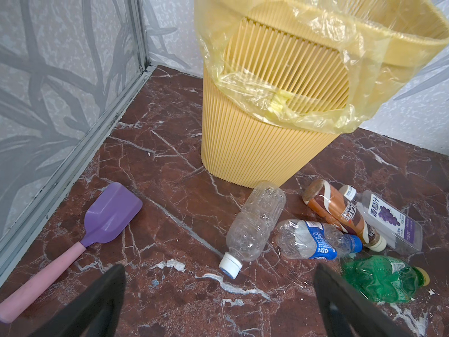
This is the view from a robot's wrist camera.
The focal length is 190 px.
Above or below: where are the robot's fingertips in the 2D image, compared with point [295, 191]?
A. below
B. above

A

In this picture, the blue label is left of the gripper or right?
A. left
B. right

B

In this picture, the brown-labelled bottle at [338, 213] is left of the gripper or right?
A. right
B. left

A

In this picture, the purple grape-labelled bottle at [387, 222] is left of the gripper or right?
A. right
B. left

A

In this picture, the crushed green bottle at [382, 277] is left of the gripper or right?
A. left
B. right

B

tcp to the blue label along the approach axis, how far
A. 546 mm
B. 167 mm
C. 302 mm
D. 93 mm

B

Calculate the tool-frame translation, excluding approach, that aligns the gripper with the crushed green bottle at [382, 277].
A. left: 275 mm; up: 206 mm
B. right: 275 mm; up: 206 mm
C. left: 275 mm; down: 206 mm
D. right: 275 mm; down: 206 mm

D

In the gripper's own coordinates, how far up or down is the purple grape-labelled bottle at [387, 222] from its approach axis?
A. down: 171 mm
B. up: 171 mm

A

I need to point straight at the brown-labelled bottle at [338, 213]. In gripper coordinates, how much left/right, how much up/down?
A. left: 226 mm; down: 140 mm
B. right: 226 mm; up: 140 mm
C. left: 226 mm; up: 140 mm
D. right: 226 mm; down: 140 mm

D

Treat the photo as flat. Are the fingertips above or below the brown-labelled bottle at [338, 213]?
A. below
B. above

A

